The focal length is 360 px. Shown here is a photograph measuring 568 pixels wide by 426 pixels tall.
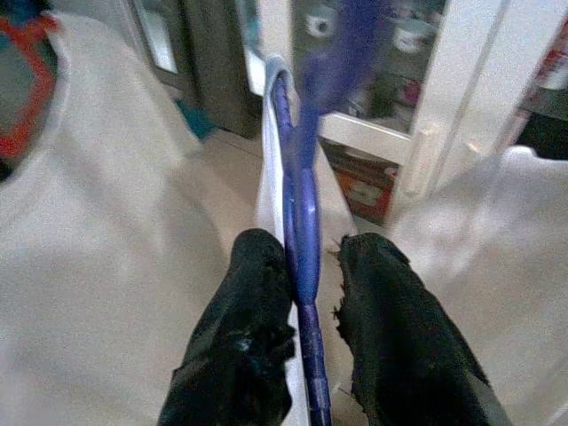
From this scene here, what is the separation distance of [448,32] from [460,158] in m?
0.193

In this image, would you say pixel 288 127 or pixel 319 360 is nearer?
pixel 319 360

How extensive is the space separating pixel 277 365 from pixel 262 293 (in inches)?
0.54

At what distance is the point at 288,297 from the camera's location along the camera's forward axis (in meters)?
0.078

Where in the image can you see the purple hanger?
(302, 205)

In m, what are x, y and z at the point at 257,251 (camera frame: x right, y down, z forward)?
(-0.006, 0.010, 0.084)

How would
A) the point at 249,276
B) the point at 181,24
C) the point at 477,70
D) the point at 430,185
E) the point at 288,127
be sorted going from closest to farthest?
the point at 249,276, the point at 288,127, the point at 477,70, the point at 430,185, the point at 181,24

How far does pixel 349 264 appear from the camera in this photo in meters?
0.085

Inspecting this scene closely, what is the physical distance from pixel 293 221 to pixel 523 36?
1.550ft

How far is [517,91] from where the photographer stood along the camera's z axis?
17.94 inches

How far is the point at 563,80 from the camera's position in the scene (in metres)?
0.493

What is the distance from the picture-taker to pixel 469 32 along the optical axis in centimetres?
44.1

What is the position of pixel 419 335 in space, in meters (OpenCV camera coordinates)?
(0.023, 0.022, 0.062)

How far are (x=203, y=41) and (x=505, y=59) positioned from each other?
0.785 m

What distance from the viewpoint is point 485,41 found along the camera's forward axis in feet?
1.438

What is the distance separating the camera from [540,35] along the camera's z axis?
0.407 metres

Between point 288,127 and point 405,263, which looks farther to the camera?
point 288,127

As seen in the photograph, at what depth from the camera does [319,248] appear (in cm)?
9.2
